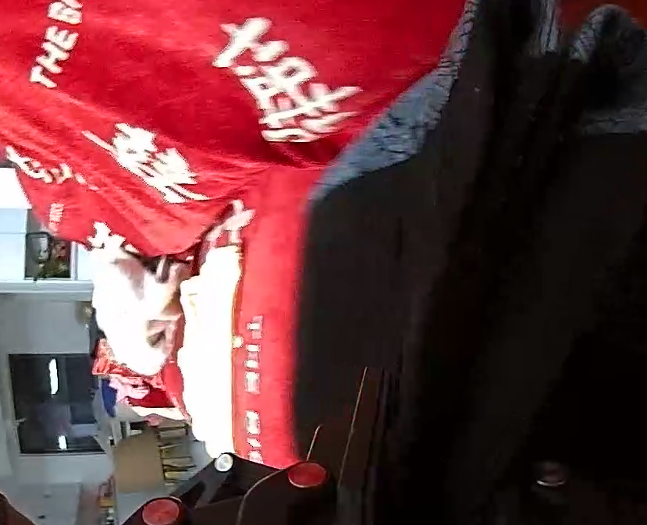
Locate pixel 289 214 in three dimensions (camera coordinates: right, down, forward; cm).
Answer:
(-3.9, -5.3, 54.5)

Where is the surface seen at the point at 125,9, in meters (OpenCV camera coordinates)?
(-0.175, -0.203, 0.338)

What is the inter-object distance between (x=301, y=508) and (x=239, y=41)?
0.33 meters

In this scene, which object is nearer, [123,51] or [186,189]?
[123,51]

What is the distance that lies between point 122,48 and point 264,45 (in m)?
0.18

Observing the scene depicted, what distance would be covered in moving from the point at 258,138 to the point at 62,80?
25.3cm

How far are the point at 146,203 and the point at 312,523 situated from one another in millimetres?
791

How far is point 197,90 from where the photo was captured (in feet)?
1.41

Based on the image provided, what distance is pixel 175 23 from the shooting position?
1.102 feet

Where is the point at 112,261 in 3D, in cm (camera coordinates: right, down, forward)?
(-58.7, -0.2, 124.8)

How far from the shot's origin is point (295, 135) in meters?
0.44

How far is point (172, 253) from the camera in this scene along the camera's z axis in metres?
1.09

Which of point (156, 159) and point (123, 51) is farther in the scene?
point (156, 159)

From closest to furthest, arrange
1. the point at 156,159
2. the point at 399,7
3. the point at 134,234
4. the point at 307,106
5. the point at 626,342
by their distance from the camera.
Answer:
the point at 626,342
the point at 399,7
the point at 307,106
the point at 156,159
the point at 134,234

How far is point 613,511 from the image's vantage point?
0.06m

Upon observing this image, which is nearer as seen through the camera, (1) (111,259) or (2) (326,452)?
(2) (326,452)

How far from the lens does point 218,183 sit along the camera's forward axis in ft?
2.08

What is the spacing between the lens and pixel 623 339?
0.14 metres

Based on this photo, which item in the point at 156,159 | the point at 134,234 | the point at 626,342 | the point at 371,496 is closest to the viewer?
the point at 371,496

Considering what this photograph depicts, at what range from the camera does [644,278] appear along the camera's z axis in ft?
0.46

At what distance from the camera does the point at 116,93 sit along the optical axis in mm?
465

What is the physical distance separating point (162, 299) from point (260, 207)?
643mm

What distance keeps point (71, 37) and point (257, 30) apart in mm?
239
